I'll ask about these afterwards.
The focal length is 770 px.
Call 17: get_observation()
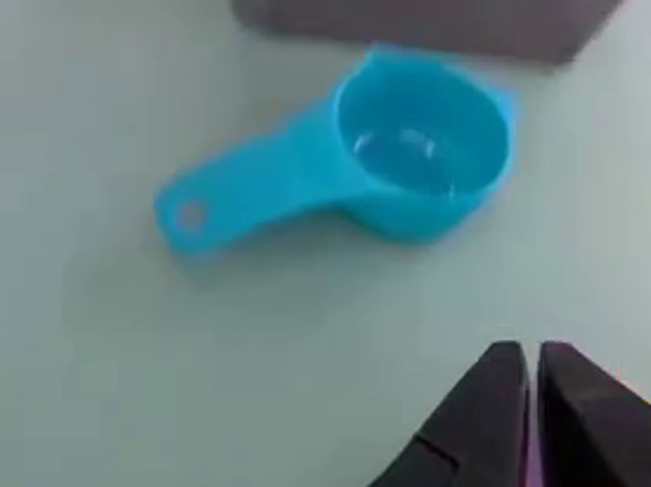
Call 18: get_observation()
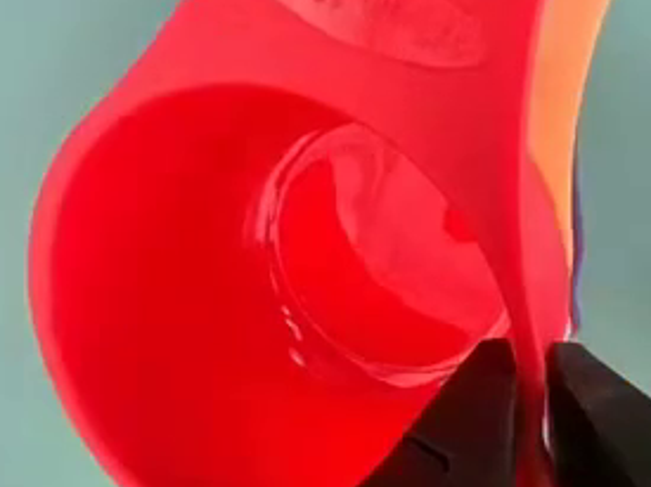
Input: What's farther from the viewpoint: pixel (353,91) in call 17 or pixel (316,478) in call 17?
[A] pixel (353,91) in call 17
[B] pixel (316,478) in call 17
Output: A
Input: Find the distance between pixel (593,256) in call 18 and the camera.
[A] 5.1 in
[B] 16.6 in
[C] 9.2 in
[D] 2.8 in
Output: C
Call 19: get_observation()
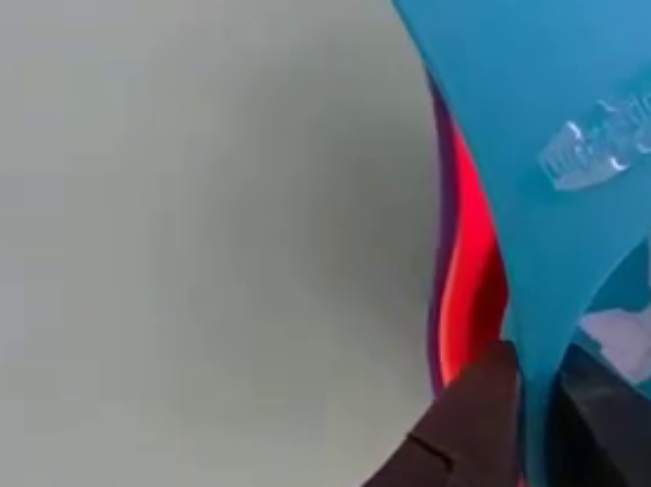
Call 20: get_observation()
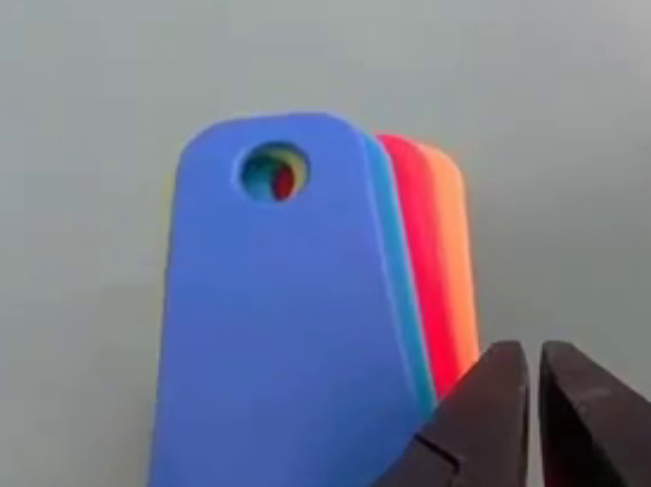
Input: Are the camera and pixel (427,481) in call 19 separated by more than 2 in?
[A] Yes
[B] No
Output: A
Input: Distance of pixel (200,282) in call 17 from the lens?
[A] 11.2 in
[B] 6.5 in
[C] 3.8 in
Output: A
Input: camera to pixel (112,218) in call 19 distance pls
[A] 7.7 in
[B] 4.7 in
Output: A
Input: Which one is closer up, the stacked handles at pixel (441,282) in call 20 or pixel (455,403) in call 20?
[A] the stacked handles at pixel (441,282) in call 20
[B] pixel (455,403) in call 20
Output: B
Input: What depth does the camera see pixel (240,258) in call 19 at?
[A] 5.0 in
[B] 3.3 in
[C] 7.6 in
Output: C
